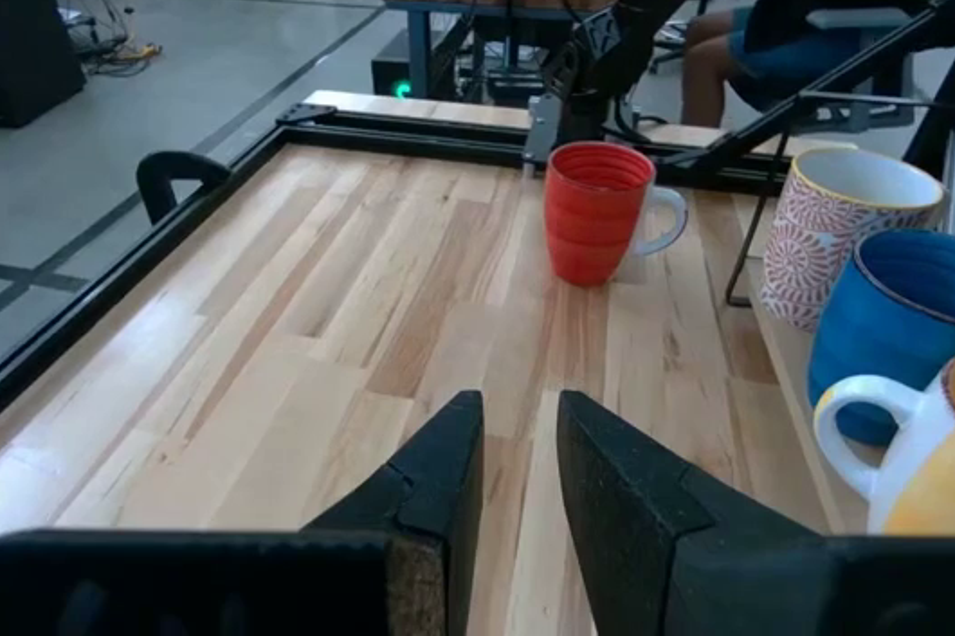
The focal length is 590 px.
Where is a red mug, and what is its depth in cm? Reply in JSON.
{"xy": [617, 170], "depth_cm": 49.2}
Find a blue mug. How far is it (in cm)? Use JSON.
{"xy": [892, 318], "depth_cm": 29.0}
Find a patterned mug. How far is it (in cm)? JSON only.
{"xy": [900, 193], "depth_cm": 37.0}
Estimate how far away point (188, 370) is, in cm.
43.4
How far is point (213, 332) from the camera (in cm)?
46.6
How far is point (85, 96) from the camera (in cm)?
315.3
